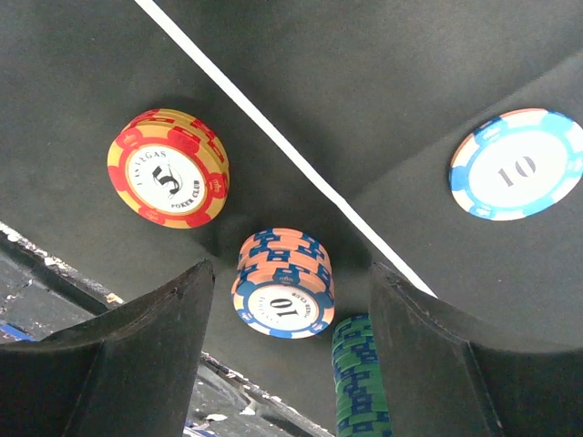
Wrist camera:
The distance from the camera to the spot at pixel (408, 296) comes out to 10.3 centimetres.
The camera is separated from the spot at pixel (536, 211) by 12.3 centimetres.
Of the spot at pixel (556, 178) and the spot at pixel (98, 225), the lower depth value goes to the spot at pixel (556, 178).
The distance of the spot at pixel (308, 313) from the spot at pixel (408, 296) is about 4.8 centimetres.
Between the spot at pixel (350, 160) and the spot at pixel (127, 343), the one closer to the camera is the spot at pixel (127, 343).
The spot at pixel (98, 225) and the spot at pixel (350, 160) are 11.5 centimetres apart.
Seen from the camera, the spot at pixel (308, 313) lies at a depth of 14.0 centimetres.
